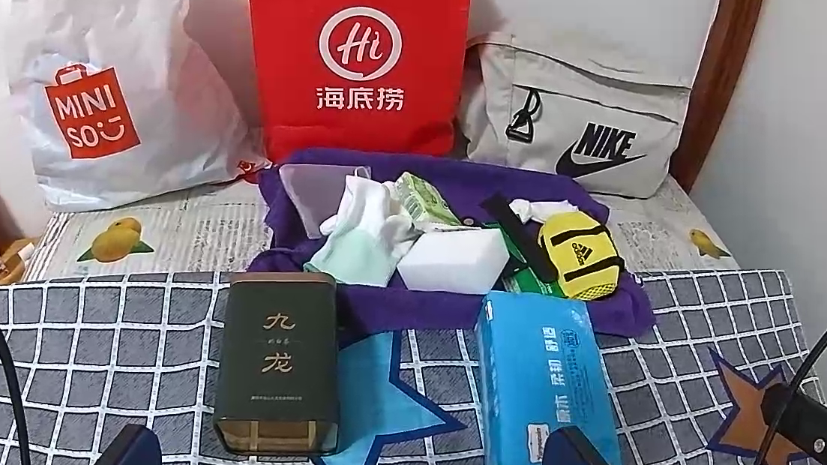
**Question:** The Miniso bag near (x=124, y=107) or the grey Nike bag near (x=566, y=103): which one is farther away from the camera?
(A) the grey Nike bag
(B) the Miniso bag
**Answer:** (A) the grey Nike bag

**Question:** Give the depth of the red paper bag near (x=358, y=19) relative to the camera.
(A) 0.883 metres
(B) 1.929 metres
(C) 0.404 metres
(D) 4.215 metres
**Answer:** (C) 0.404 metres

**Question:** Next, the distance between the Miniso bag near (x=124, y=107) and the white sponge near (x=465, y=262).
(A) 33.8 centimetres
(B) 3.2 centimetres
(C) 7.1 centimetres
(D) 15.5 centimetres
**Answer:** (A) 33.8 centimetres

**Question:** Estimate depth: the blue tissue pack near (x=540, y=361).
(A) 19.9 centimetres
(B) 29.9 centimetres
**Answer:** (B) 29.9 centimetres

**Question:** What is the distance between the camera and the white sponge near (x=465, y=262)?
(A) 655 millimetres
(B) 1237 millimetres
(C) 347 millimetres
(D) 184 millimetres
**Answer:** (C) 347 millimetres

